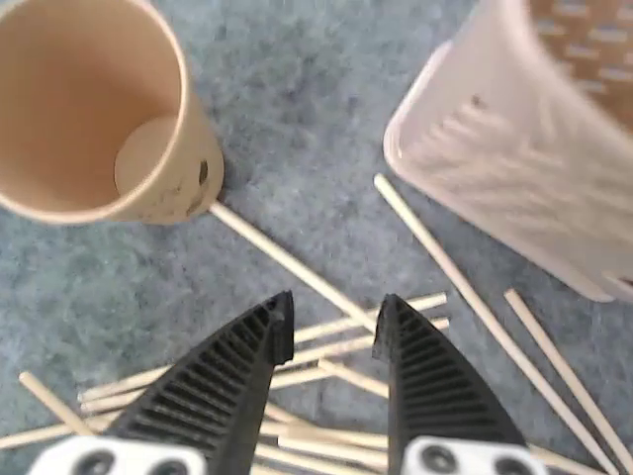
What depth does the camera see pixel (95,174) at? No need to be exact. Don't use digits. twenty centimetres
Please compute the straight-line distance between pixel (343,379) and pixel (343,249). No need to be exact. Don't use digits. seven centimetres
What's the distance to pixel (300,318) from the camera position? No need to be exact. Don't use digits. twenty-three centimetres
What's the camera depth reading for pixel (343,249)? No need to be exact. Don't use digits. twenty-two centimetres
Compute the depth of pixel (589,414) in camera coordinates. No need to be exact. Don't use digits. twenty-three centimetres
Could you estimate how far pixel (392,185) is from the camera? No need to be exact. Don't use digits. twenty-two centimetres
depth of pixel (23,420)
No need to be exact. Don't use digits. twenty-three centimetres
